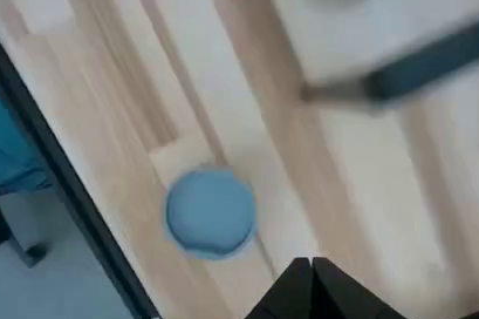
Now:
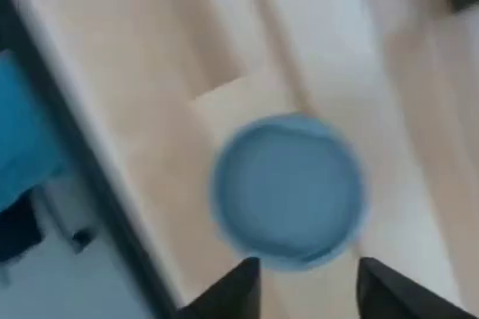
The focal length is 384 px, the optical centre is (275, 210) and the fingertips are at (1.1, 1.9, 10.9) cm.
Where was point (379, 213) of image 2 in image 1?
[269, 221]
